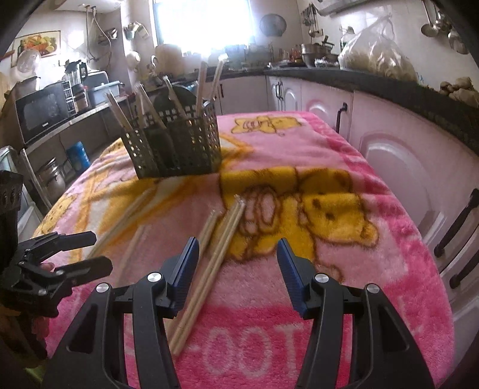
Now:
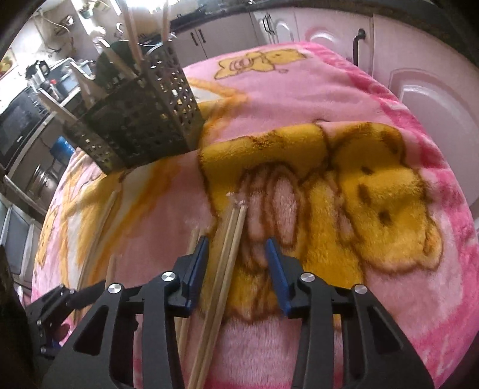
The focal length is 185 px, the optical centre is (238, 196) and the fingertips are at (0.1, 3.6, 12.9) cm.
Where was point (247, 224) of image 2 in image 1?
[244, 212]
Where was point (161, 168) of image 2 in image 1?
[191, 180]
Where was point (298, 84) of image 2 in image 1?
[290, 144]
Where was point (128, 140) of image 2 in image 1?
[171, 157]
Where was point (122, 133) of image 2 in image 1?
[168, 151]
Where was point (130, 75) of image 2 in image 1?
[184, 114]
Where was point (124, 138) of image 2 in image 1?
[169, 154]
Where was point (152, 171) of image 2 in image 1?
[183, 181]
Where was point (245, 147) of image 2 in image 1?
[249, 175]
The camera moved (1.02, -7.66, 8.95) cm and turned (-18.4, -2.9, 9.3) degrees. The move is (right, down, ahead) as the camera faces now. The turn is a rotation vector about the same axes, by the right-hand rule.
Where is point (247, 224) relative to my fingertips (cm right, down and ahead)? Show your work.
In image 1: (244, 212)
Lens distortion: small
Without the rotation = (244, 212) rotated by (18.4, 2.9, -9.3) degrees = (251, 150)
Disparity in y = 150 - 224 = -74 px
Pixels from centre = 150 - 196 = -46 px
Depth = (focal length · move down - pixels from centre · move ahead) / disparity = (185 · (-7.66) - (-46) · 8.95) / (-74) = (-1417.1 - (-411.7)) / (-74) = -1005.4 / (-74) = 13.6 cm
Right of the camera = (x - centre x) · depth / focal length = (247 - 238) · 13.6 / 185 = 0.7 cm
Down from the camera = (y - centre y) · depth / focal length = (224 - 196) · 13.6 / 185 = 2.1 cm
From the fingertips = (right, down, depth) - fingertips = (0.7, 2.1, 13.6) - (0.1, 3.6, 12.9) = (0.6, -1.5, 0.7) cm
Would the fingertips close on that exact spot? maybe
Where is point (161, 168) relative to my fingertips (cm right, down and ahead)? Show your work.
In image 1: (191, 180)
Lens distortion: small
Without the rotation = (191, 180) rotated by (18.4, 2.9, -9.3) degrees = (191, 125)
Disparity in y = 125 - 168 = -43 px
Pixels from centre = 125 - 196 = -71 px
Depth = (focal length · move down - pixels from centre · move ahead) / disparity = (185 · (-7.66) - (-71) · 8.95) / (-43) = (-1417.1 - (-635.45)) / (-43) = -781.65 / (-43) = 18.2 cm
Right of the camera ≈ -8.2 cm
Down from the camera ≈ -3.1 cm
From the fingertips = (right, down, depth) - fingertips = (-8.2, -3.1, 18.2) - (0.1, 3.6, 12.9) = (-8.3, -6.7, 5.3) cm
Would the fingertips close on that exact spot? no
